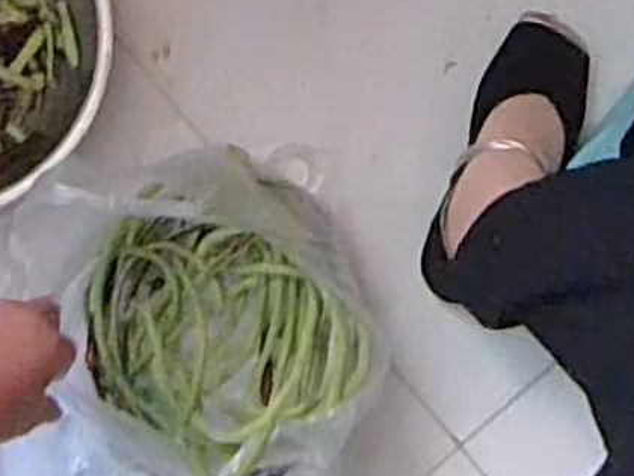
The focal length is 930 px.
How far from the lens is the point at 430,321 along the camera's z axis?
839 mm

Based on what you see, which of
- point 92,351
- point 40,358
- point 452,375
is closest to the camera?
point 40,358

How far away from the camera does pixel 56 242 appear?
0.67 m

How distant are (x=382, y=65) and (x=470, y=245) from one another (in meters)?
0.18

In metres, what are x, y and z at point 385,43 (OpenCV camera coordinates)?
(0.059, -0.168, 0.804)

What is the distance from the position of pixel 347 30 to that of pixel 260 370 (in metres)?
0.30

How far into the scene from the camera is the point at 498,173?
74.2 cm

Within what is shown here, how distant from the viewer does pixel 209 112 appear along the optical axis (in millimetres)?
799

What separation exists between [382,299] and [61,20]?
364 mm

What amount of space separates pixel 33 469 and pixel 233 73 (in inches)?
14.99

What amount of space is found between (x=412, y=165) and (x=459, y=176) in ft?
0.16

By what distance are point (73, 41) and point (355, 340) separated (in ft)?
1.11

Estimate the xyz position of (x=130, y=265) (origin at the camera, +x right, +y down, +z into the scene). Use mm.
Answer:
(-153, 23, 761)

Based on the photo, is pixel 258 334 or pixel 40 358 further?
pixel 258 334

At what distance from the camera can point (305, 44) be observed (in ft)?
2.61

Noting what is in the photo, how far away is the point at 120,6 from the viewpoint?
0.78m

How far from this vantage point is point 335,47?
0.80 m

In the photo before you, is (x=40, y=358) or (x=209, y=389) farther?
(x=209, y=389)

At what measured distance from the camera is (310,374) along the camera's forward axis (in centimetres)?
75.0

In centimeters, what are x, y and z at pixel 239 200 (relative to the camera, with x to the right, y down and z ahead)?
(-5.5, -2.6, 65.2)

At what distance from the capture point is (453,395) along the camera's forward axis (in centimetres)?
85.0

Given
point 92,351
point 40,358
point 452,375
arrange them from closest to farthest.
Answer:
point 40,358 < point 92,351 < point 452,375
